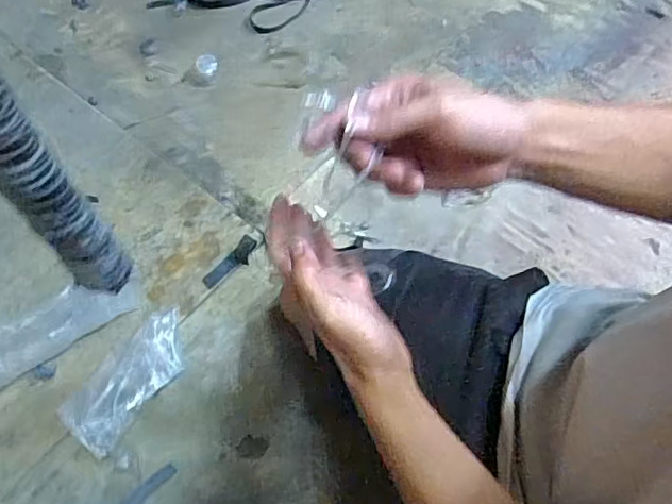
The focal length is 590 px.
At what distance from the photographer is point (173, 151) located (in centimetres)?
101.7

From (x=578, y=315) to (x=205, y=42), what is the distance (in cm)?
90.1

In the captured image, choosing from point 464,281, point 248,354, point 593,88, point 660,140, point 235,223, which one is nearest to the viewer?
point 660,140

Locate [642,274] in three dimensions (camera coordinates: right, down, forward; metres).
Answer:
(0.454, 0.034, 0.902)

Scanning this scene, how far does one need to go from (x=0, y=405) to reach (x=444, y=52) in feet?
3.119

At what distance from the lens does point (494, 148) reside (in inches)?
15.52

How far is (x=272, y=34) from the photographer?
114.9 centimetres

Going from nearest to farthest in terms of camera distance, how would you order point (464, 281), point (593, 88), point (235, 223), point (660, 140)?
point (660, 140) → point (464, 281) → point (235, 223) → point (593, 88)

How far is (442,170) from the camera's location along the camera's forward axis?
40.3cm

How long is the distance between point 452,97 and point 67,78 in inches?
36.95

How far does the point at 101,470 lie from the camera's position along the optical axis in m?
0.752

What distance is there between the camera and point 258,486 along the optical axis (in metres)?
0.758

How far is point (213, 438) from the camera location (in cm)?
77.9

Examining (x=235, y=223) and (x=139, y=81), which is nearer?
(x=235, y=223)

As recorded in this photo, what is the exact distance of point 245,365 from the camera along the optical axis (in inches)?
32.95

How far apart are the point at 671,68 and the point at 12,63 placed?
1.198 m

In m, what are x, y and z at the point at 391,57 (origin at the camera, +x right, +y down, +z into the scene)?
(0.105, -0.368, 1.131)

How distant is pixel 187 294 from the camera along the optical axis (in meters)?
0.881

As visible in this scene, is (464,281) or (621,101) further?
(621,101)

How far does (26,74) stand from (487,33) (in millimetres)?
863

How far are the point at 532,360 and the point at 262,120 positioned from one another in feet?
2.267

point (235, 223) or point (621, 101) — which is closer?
point (235, 223)

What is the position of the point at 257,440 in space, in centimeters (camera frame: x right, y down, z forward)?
(-10.4, 25.0, 78.1)
